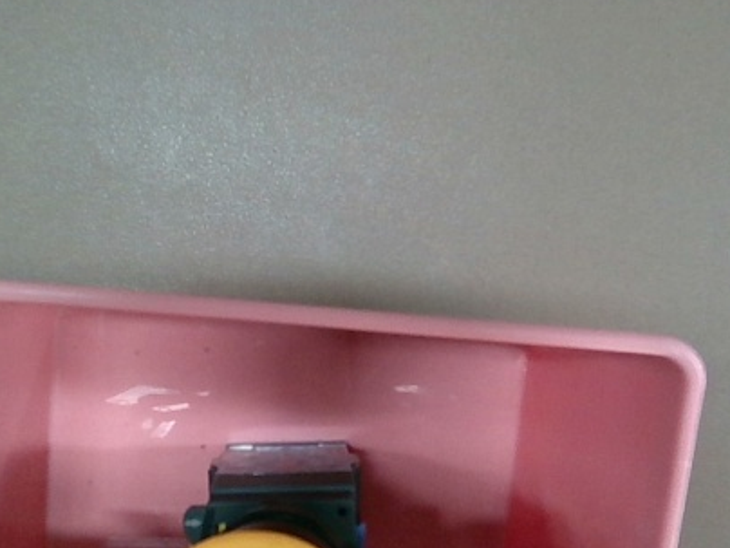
pixel x=463, y=208 range from camera	0.190 metres
camera depth of pixel x=597, y=330	0.196 metres
3D dist pixel x=20, y=293 to pixel x=17, y=22	0.094 metres
